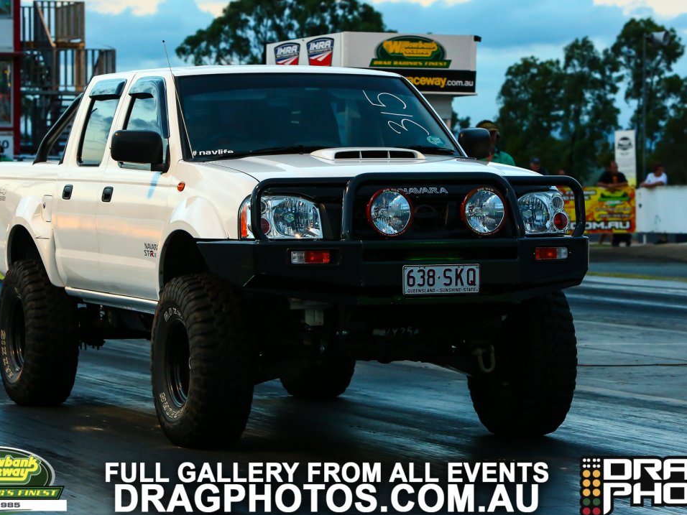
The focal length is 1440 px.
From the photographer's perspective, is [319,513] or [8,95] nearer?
[319,513]

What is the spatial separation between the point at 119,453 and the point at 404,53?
2649 cm

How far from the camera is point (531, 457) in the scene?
7434mm

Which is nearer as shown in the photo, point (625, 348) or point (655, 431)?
point (655, 431)

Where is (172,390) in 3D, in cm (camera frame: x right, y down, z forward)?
(-91, 71, 770)

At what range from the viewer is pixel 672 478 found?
671 centimetres

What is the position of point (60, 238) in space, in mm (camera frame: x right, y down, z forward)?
(-1811, -124, 9212)

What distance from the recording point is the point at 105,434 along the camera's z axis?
319 inches

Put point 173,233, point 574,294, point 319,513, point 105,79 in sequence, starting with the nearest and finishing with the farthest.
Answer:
point 319,513 < point 173,233 < point 105,79 < point 574,294

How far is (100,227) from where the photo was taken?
8625mm

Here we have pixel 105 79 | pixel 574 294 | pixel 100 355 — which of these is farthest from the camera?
pixel 574 294

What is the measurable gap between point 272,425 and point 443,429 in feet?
3.28

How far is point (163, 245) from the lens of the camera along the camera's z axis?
25.5ft

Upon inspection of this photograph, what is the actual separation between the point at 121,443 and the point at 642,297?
12.9m

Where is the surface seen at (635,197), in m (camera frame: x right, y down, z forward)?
(6.57, -1.36, 32.42)

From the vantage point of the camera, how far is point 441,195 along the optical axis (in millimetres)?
7142

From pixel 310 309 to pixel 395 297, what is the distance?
0.47m

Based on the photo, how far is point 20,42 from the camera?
4629cm

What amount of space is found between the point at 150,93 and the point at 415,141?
1603 mm

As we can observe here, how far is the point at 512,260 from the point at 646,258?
2228cm

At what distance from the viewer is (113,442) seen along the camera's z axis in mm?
7804

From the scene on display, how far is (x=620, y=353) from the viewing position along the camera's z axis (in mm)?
12685

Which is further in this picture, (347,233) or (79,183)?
(79,183)
